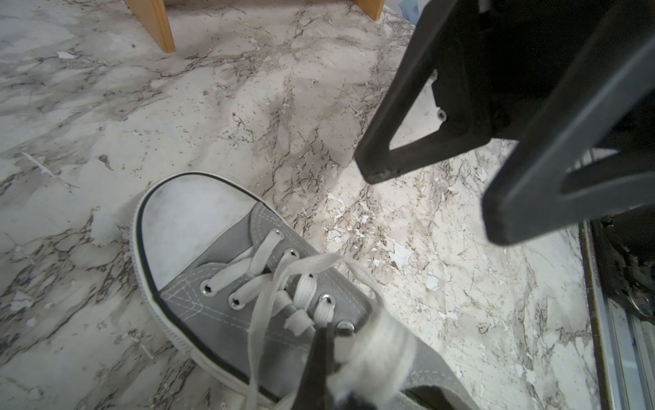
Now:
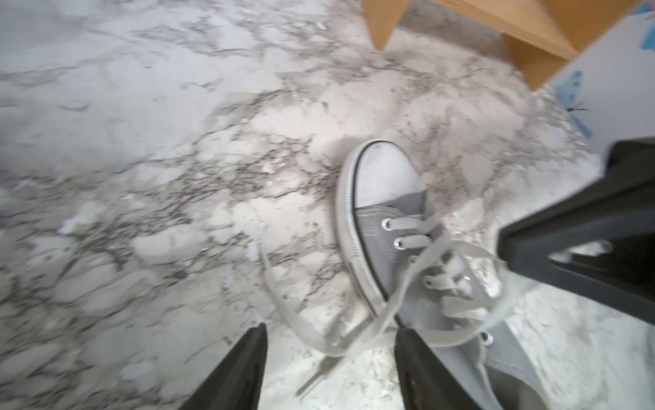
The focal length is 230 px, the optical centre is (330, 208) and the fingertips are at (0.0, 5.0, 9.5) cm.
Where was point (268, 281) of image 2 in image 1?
out of view
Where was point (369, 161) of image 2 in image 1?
[152, 220]
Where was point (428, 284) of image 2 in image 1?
[291, 331]
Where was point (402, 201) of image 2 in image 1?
[217, 247]
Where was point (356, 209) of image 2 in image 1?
[159, 293]
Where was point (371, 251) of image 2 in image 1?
[203, 335]
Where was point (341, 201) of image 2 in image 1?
[141, 291]
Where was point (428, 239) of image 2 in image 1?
[265, 277]
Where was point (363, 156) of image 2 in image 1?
[143, 217]
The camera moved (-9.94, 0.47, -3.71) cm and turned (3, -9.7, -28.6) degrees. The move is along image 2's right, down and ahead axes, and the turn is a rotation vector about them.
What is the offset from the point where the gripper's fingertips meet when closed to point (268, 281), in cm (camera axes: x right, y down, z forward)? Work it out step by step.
In image 1: out of view, so can't triangulate
Depth ≈ 16.1 cm
Right of the camera ≈ -4.4 cm
Down from the camera ≈ 4.7 cm
Offset = (right, down, depth) - fingertips = (-4.4, 4.7, 16.1) - (0.0, 5.0, 9.5) = (-4.4, -0.3, 6.6) cm
If I closed now, would that point be between the fingertips? no
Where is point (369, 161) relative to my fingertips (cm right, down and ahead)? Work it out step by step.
In image 1: (152, 220)
Lens distortion: small
With the camera's turn undone = (152, 220) rotated by (-3, 9.7, 28.6) degrees = (218, 161)
Parallax in x = 218 - 369 = -151 px
Pixels from centre = 218 - 330 = -112 px
Depth = (focal length * move right - pixels from centre * move ahead) / parallax = (230 * (-9.94) - (-112) * (-3.71)) / (-151) = (-2286.2 - 415.52) / (-151) = -2701.72 / (-151) = 17.9 cm
Right of the camera ≈ 3.0 cm
Down from the camera ≈ -3.4 cm
Offset = (right, down, depth) - fingertips = (3.0, -3.4, 17.9) - (0.0, 5.0, 9.5) = (3.0, -8.4, 8.4) cm
If I closed now, would that point be between the fingertips? no
